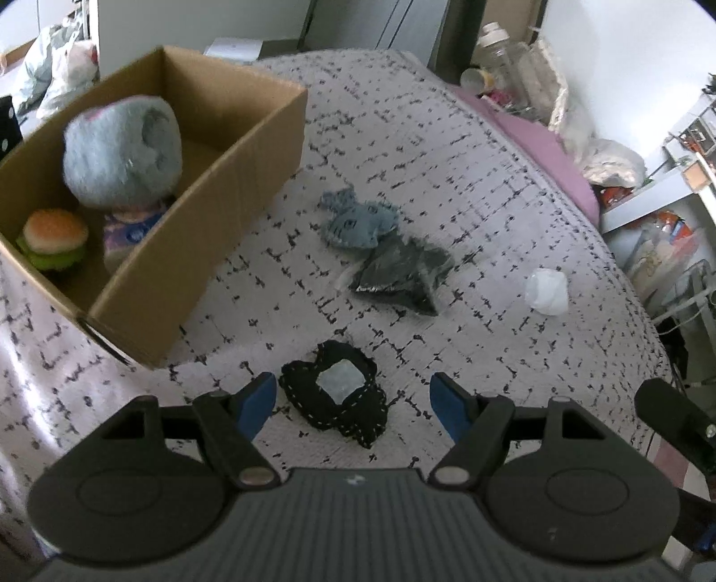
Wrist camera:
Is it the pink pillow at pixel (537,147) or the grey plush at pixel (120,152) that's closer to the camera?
The grey plush.
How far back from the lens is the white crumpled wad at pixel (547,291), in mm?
274 millimeters.
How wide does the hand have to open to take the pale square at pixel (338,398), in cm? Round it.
2 centimeters.
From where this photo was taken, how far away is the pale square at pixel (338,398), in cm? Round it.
18 centimeters.
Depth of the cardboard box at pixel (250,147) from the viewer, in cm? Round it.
16 centimeters.
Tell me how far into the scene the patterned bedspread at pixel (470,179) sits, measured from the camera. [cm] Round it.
35 centimeters.
